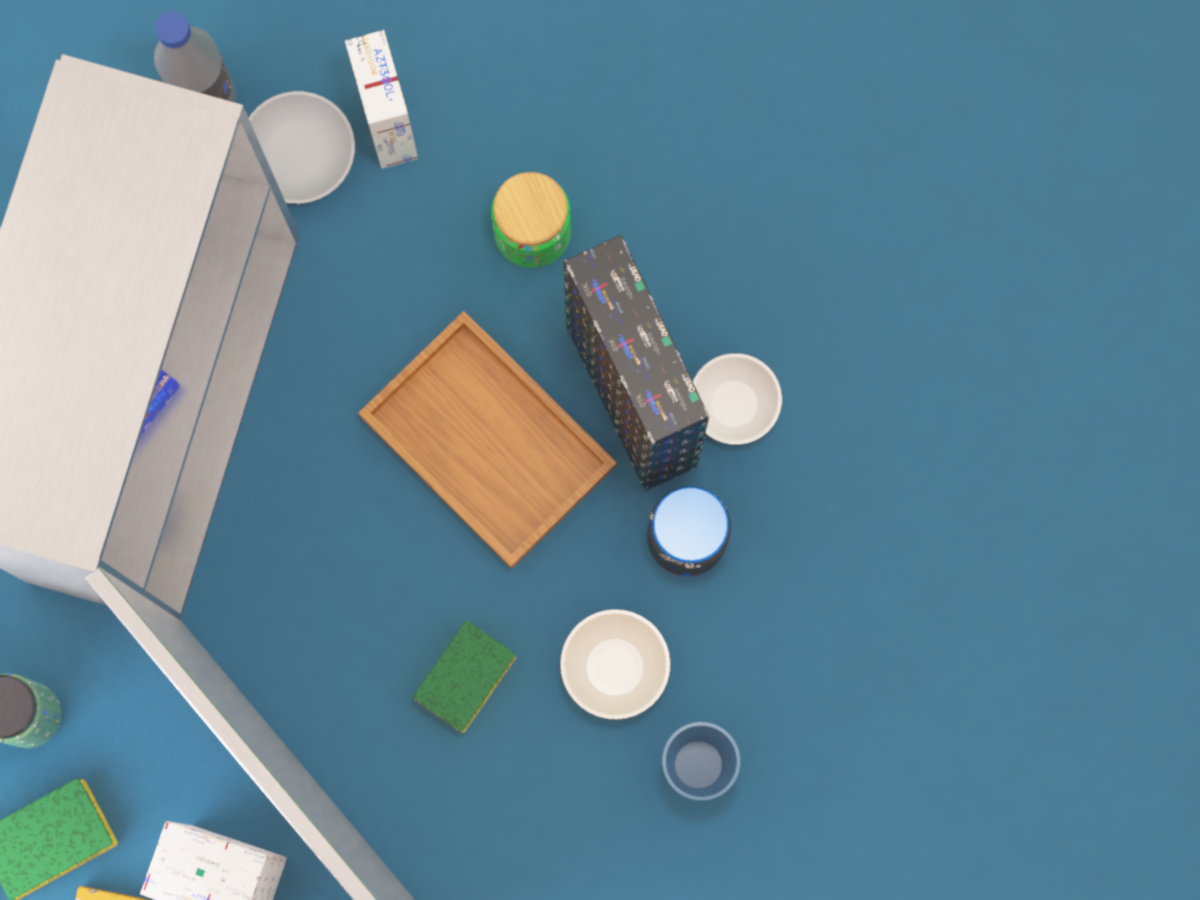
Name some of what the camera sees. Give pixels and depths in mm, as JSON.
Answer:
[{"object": "box", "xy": [382, 99], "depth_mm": 2655}, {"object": "sponge", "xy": [51, 838], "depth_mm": 2684}]

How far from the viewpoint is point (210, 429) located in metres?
2.765

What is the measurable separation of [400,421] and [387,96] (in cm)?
32.2

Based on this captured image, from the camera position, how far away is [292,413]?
2.779 m

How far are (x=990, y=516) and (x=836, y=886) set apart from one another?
38.4cm

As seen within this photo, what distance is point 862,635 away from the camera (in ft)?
9.015

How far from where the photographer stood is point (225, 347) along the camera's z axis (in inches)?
109.34

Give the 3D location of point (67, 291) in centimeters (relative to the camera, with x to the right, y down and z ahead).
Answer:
(-42.9, -12.8, 231.8)

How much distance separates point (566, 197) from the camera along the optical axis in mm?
2729

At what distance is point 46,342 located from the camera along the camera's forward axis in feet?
7.582

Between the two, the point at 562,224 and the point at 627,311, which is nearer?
the point at 627,311

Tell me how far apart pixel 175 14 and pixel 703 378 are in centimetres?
60.5

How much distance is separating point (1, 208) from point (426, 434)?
0.474 meters

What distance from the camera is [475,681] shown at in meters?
2.711

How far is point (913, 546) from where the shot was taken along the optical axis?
276.1cm

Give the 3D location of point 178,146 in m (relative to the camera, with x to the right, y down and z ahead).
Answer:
(-0.343, -0.247, 2.336)

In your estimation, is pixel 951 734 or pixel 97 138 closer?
pixel 97 138

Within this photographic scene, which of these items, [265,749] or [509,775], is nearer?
[265,749]
